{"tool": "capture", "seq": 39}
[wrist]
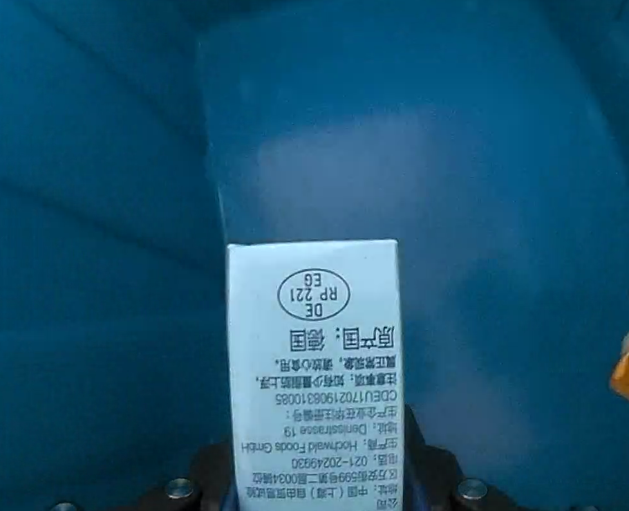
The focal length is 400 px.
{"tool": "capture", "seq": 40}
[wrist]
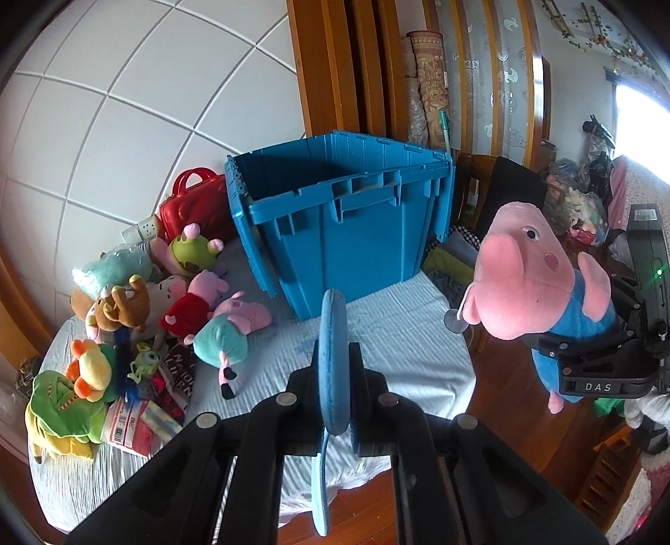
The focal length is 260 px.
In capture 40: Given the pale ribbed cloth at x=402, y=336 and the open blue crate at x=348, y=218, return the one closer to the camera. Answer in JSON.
{"estimate": "open blue crate"}
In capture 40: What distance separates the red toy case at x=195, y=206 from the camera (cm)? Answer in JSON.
{"estimate_cm": 74.1}
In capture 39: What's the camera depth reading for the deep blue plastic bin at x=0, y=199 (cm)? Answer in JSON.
{"estimate_cm": 11.2}
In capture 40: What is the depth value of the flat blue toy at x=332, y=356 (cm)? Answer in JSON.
{"estimate_cm": 8.2}
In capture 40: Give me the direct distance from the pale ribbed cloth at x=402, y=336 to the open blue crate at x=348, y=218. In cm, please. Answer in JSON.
{"estimate_cm": 25.9}
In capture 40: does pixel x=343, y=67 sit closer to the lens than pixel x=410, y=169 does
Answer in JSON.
{"estimate": false}
